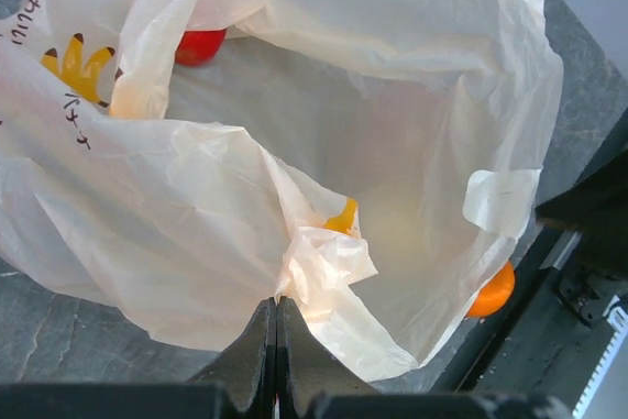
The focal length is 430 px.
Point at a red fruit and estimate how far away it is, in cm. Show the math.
Location: (199, 46)
Edges: (200, 30), (201, 62)
Size in the image = √((201 − 200)² + (62 − 30)²) = 32 px
Physical size ≈ 2.8 cm
Depth = focal length × physical size ÷ size in the image = 430 × 2.8 ÷ 32 = 37.6 cm
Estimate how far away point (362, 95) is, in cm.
40.0
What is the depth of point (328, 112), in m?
0.41
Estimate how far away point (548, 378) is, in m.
0.46
